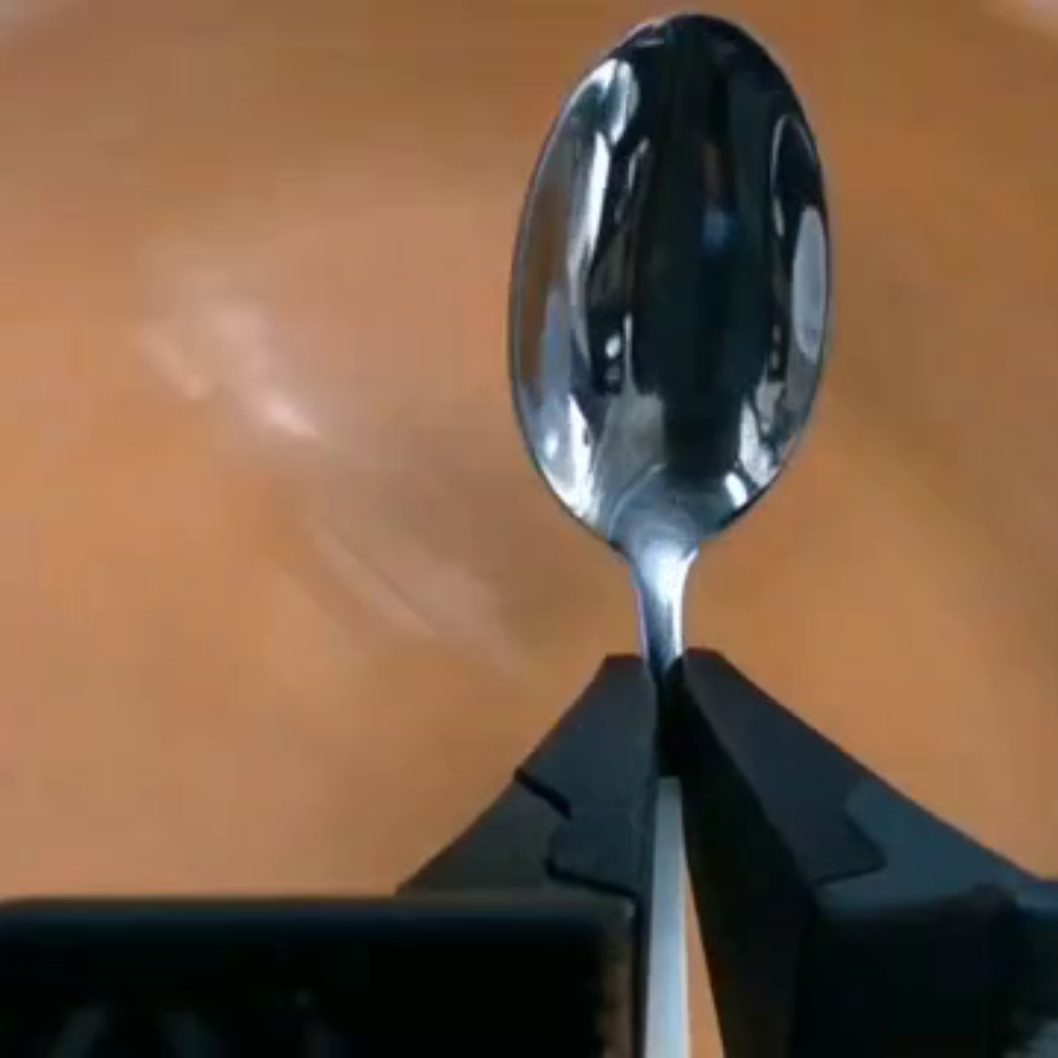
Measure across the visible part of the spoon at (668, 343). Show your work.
Actual span ≈ 3.4 cm
Edges: (509, 343), (827, 343)
Apparent span = 827 − 509 = 318 px
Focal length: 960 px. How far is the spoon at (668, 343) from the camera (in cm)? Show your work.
Depth = focal length × actual span ÷ apparent span = 960 × 3.4 ÷ 318 = 10.3 cm
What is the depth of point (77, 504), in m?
0.136
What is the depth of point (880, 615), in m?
0.124
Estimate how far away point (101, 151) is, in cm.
13.1
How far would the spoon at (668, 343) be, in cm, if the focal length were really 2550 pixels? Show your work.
Depth = focal length × actual span ÷ apparent span = 2550 × 3.4 ÷ 318 = 27.3 cm
